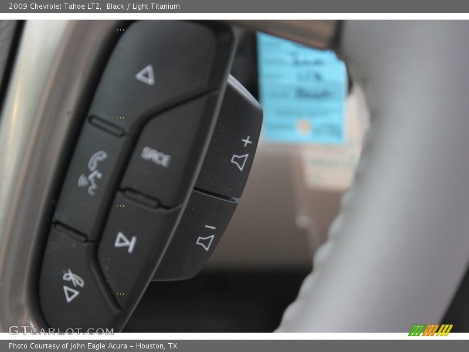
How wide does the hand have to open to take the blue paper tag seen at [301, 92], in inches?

2.6

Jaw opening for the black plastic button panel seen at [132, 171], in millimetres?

23

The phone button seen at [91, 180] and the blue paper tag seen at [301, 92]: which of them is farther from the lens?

blue paper tag

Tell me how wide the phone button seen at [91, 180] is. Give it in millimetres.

10

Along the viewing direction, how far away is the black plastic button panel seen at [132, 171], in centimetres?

14.9

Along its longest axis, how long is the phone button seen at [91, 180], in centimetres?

2.0

